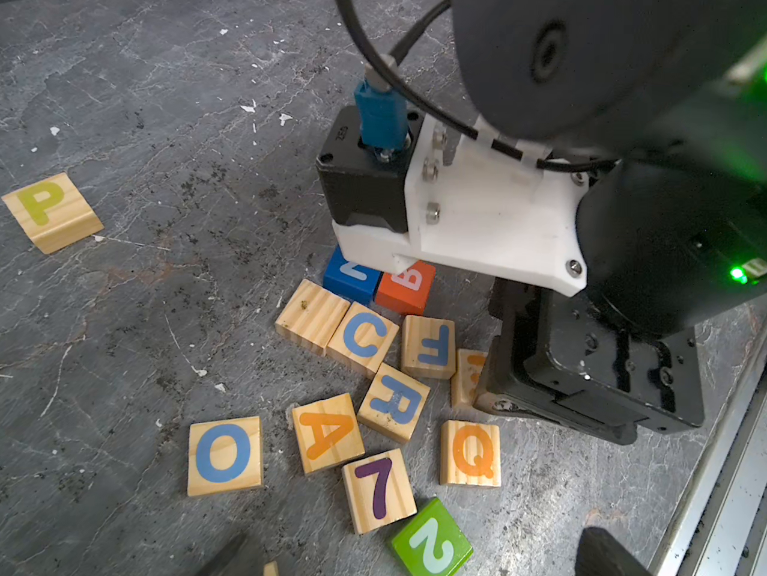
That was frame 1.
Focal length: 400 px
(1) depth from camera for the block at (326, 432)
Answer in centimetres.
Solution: 19.6 centimeters
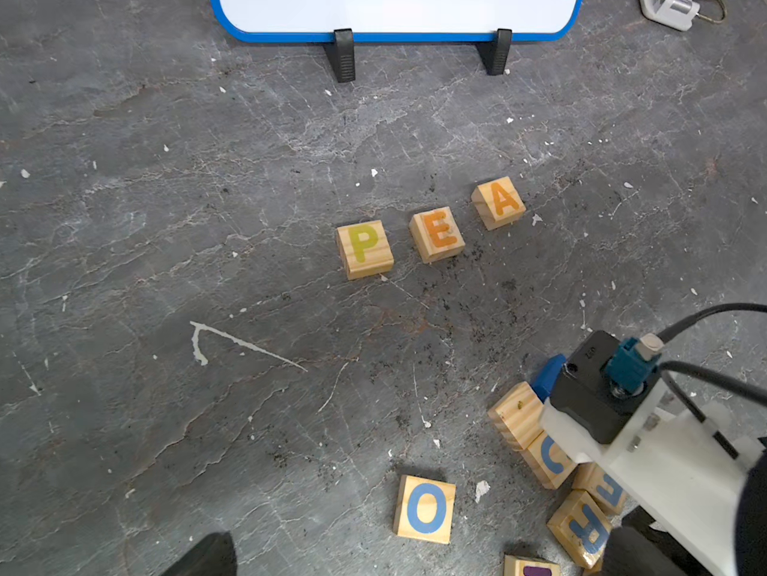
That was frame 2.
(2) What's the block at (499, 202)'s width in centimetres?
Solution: 3.4 centimeters
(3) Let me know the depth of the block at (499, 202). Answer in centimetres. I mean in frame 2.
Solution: 30.0 centimeters
